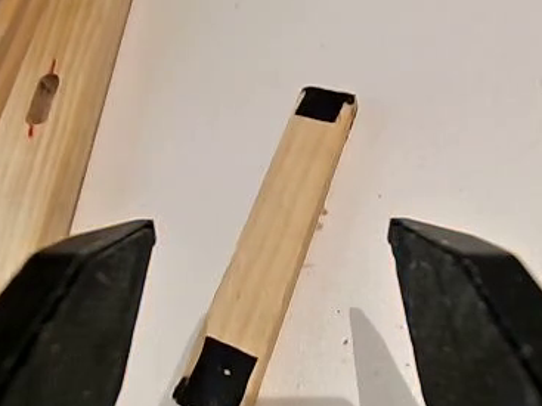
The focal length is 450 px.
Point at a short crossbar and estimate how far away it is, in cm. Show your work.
Position in the image: (271, 242)
Edge pixels: (239, 239), (301, 265)
Size in the image = √((301 − 239)² + (265 − 239)²) = 67 px
Actual size ≈ 2.5 cm
Distance = focal length × actual size / size in the image = 450 × 2.5 / 67 = 16.8 cm
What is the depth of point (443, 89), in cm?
19.4
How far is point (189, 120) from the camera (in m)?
0.21
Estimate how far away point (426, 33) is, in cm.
21.1
